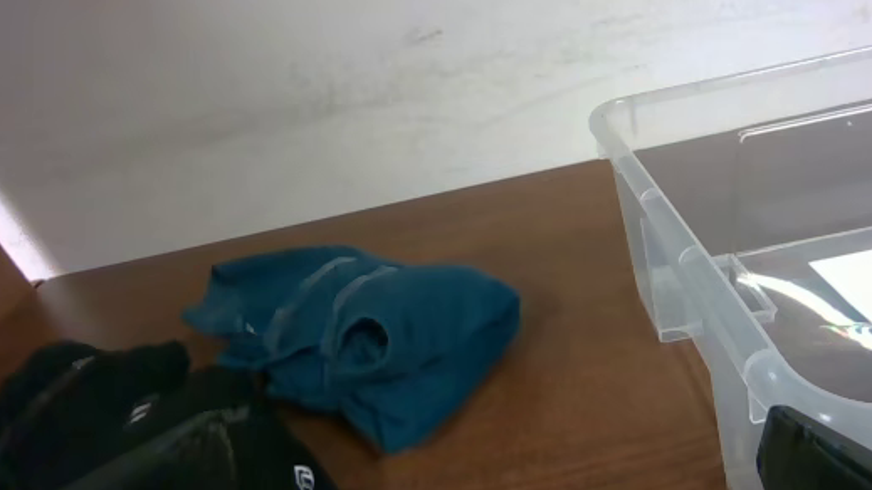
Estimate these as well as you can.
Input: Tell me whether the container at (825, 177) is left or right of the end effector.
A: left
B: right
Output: B
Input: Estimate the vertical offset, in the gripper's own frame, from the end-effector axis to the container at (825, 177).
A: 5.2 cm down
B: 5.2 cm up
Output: A
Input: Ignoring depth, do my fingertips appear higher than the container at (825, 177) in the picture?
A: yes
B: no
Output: B
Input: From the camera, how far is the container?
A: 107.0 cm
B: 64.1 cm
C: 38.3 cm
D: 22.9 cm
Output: C
